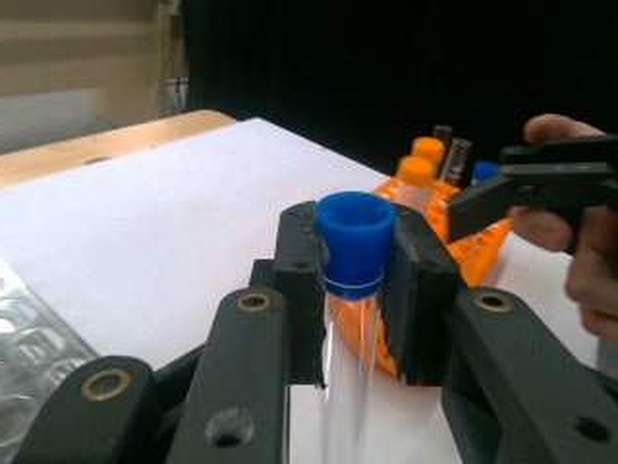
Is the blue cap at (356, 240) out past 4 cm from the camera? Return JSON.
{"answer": true}

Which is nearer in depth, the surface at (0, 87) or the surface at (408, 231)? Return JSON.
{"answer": "surface at (408, 231)"}

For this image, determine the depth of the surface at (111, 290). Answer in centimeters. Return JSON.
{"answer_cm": 30.3}

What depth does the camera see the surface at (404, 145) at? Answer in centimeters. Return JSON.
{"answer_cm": 118.1}

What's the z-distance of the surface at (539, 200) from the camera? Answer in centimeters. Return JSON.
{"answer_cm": 20.7}

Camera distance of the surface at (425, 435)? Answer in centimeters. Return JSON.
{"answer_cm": 25.8}

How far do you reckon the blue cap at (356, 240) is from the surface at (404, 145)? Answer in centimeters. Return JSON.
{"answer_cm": 114.4}

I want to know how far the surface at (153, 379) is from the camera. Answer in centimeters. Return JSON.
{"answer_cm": 6.0}

